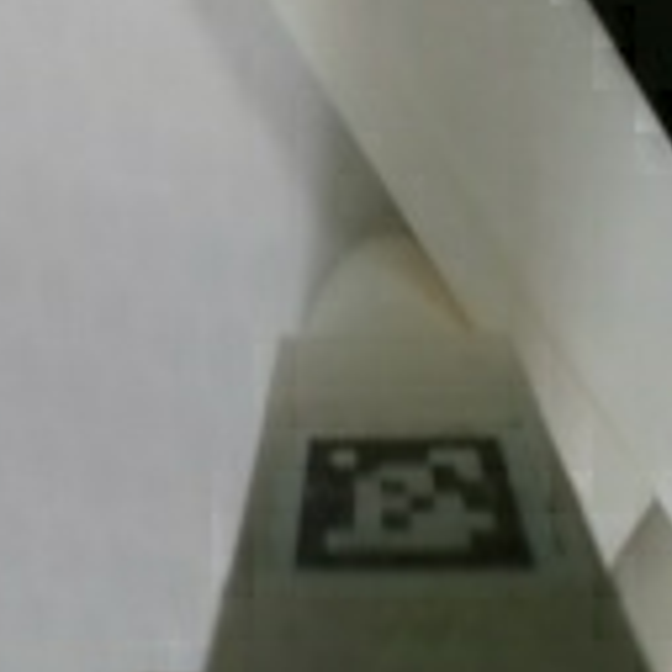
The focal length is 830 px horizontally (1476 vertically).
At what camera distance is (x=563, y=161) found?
107mm

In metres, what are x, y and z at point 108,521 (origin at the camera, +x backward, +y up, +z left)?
(-0.151, -0.019, 0.041)

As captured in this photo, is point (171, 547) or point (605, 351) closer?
point (605, 351)

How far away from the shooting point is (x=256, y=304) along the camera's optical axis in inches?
5.55

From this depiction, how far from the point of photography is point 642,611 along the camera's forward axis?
0.408 ft

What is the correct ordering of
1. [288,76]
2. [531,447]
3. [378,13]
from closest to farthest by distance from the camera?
[531,447], [378,13], [288,76]

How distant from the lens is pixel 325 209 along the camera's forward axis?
0.14 metres

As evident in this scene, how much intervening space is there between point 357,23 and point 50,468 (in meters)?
0.08

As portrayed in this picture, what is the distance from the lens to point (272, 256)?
13.9 cm

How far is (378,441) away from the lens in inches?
3.39

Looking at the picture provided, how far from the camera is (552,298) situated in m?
0.11

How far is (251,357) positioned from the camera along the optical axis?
0.14m

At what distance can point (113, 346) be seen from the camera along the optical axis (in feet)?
0.47

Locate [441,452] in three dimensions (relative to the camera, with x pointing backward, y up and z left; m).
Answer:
(-0.084, -0.007, -0.011)

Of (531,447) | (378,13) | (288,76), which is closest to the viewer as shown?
(531,447)

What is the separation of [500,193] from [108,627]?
3.46 inches

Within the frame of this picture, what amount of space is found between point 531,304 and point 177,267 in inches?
2.39

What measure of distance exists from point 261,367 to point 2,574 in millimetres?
54

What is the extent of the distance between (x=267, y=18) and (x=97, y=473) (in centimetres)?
5.5

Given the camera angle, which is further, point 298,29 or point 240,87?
point 240,87

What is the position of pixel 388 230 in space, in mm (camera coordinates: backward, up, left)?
(-136, 10, -9)

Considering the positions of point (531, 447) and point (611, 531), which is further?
point (611, 531)
